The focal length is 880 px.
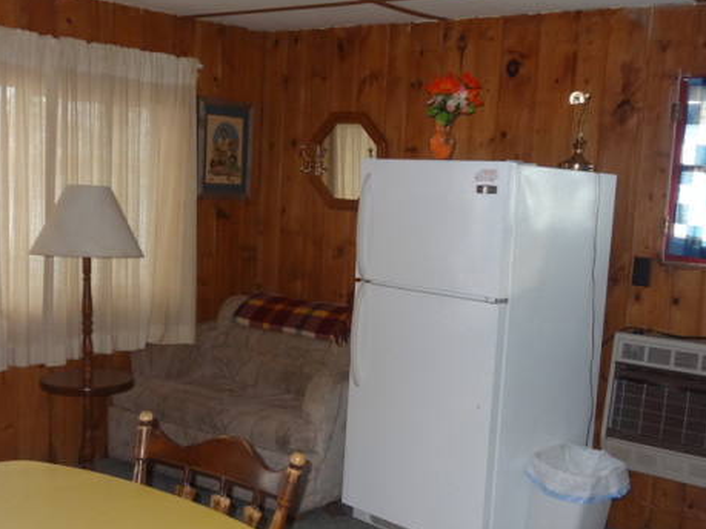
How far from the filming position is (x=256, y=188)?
5.23 metres

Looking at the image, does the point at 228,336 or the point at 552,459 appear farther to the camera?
the point at 228,336

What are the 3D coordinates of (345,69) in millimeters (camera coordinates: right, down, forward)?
(-42, -1057, 4841)

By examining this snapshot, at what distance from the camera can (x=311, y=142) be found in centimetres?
499

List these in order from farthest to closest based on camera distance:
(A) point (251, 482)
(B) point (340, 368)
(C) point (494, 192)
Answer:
(B) point (340, 368) > (C) point (494, 192) > (A) point (251, 482)

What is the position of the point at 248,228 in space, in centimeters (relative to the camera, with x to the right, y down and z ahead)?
(-62, -21, 523)

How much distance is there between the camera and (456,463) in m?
3.49

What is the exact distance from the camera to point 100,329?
435cm

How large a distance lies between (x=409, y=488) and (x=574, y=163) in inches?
60.9

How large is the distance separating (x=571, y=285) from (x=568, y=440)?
70 centimetres

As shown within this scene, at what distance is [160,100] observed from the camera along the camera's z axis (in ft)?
14.8

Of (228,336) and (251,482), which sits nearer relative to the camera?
(251,482)

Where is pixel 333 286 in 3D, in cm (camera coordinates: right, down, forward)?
(-11, 13, 492)

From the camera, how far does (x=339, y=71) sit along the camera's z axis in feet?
16.0

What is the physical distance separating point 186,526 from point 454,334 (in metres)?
1.75

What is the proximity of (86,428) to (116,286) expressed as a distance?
2.71 feet

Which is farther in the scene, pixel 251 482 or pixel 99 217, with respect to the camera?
pixel 99 217

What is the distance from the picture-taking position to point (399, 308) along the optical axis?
145 inches

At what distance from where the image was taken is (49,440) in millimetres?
4333

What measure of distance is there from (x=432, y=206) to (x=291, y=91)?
1.83m

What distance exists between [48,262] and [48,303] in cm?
20

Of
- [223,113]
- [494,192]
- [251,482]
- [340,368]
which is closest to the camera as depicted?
[251,482]

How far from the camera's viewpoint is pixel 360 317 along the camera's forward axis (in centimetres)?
381
